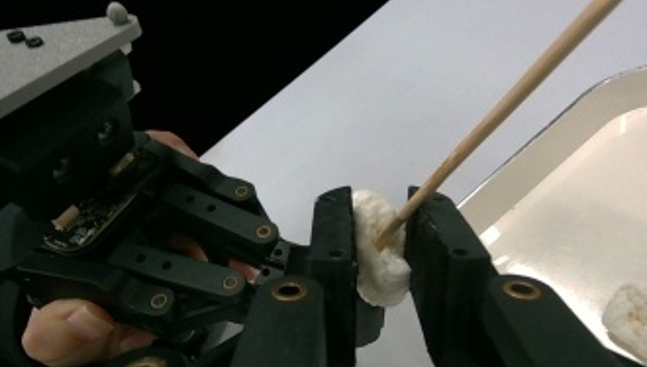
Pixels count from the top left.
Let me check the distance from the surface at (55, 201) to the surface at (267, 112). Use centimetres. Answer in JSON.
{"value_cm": 35.9}
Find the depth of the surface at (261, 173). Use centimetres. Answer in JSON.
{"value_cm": 39.2}
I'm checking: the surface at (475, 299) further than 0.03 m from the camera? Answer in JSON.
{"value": true}
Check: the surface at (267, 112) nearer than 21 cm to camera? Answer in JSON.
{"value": false}
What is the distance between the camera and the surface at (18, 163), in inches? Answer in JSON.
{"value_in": 5.1}
